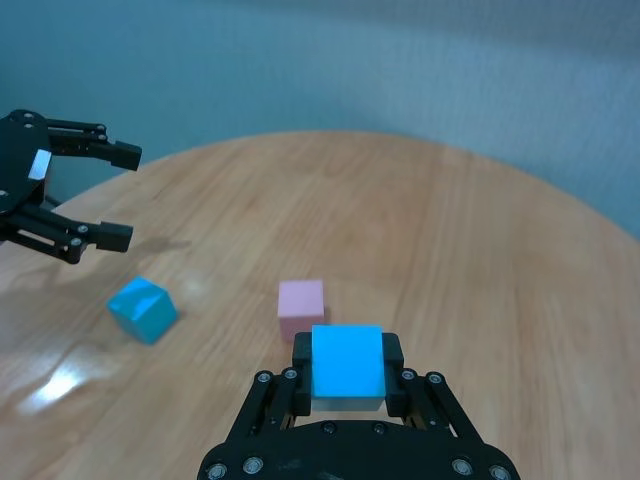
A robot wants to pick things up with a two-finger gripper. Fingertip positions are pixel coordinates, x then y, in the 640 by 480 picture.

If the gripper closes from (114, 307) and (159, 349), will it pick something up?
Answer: Yes

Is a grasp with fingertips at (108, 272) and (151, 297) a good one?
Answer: No

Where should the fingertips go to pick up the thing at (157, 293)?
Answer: [[102, 358], [174, 279]]

